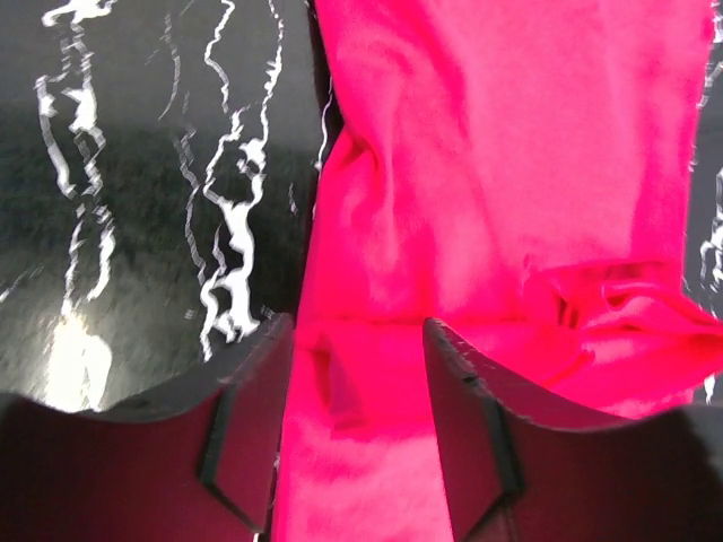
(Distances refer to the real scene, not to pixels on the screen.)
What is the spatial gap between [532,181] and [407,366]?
0.383 feet

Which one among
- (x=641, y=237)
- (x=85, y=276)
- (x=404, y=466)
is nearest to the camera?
(x=85, y=276)

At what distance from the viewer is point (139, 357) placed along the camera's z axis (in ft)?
0.58

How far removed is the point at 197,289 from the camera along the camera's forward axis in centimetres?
18.4

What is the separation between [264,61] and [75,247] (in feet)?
0.36

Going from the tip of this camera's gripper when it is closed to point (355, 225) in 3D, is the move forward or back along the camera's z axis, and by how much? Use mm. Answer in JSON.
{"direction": "forward", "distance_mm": 41}

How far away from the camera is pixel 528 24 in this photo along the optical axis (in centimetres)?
22.8

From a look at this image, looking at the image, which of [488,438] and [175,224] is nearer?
[488,438]

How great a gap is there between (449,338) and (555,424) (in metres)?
0.06

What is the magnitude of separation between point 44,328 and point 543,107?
0.25 m

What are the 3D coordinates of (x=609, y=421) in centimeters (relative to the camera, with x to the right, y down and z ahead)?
(3.9, 2.3, 6.8)

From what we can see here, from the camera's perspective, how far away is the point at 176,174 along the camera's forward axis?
0.18 meters

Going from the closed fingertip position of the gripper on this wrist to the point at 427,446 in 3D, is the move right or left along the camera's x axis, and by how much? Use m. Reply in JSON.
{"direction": "right", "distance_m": 0.032}

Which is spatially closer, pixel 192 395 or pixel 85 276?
pixel 192 395

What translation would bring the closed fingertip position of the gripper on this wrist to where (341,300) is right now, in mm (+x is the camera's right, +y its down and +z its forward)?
(-7, -8, 42)

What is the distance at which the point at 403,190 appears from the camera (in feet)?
0.66

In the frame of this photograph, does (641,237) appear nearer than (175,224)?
No

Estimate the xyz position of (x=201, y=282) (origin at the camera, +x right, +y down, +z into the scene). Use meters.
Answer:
(-0.068, 0.003, 0.185)

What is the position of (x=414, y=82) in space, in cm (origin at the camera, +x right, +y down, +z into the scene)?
(2.4, -9.0, 20.5)

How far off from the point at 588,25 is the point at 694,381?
0.20 metres

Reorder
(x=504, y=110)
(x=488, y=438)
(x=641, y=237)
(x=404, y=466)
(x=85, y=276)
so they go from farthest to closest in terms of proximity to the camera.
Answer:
(x=641, y=237)
(x=504, y=110)
(x=404, y=466)
(x=85, y=276)
(x=488, y=438)

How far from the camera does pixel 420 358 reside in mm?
198

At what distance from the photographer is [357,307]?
19.4 cm

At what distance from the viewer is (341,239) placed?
18.9cm

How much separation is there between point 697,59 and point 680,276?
5.62 inches

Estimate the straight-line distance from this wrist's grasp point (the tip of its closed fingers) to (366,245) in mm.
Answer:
54

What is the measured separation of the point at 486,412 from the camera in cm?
7.9
